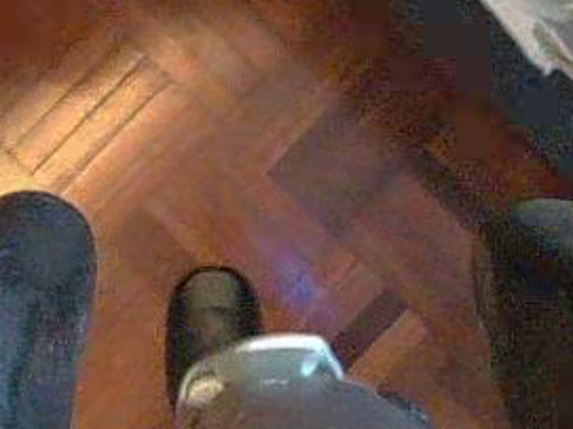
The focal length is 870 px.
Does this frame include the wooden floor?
Yes
